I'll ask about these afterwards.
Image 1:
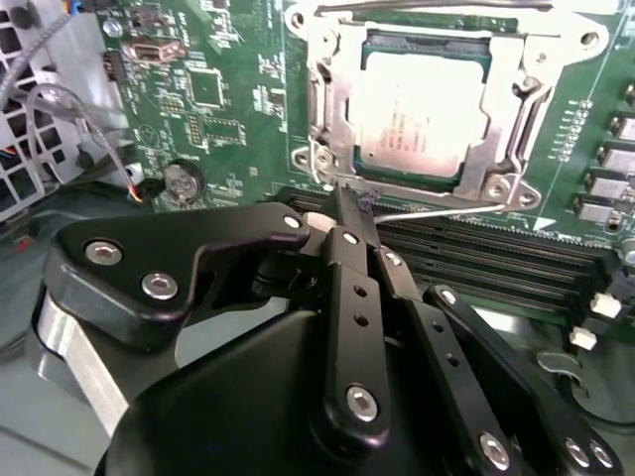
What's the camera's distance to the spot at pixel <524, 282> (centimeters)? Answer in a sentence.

The spot at pixel <524, 282> lies at roughly 16.8 centimetres from the camera.

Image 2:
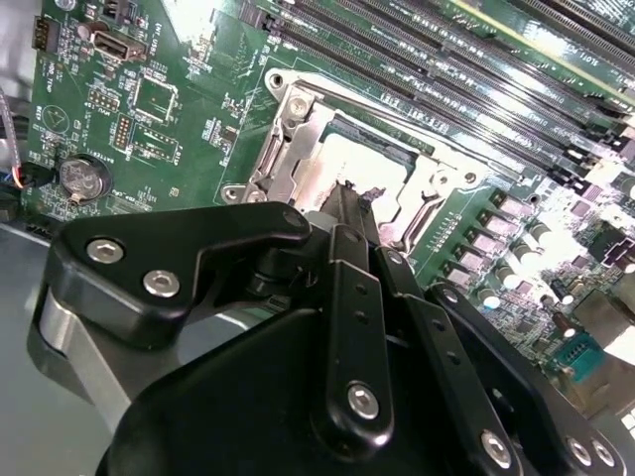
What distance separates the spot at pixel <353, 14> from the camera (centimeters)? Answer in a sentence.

From the viewpoint of this photo, the spot at pixel <353, 14> is 14.5 centimetres away.

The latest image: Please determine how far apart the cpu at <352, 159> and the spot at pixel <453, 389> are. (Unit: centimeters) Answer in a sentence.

Measured point to point, the cpu at <352, 159> and the spot at pixel <453, 389> are 11.2 centimetres apart.

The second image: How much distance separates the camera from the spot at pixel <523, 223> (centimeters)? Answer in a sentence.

The camera is separated from the spot at pixel <523, 223> by 18.3 centimetres.

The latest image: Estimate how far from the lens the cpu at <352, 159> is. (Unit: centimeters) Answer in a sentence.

The cpu at <352, 159> has a depth from the camera of 16.7 centimetres.

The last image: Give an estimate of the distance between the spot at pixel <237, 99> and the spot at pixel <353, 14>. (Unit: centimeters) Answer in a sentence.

The Euclidean distance from the spot at pixel <237, 99> to the spot at pixel <353, 14> measures 5.7 centimetres.

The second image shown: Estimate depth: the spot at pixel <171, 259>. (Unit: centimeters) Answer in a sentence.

As far as I can tell, the spot at pixel <171, 259> is 7.8 centimetres from the camera.

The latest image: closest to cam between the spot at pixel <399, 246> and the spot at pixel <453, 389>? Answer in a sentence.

Of the spot at pixel <399, 246> and the spot at pixel <453, 389>, nearest the camera position is the spot at pixel <453, 389>.

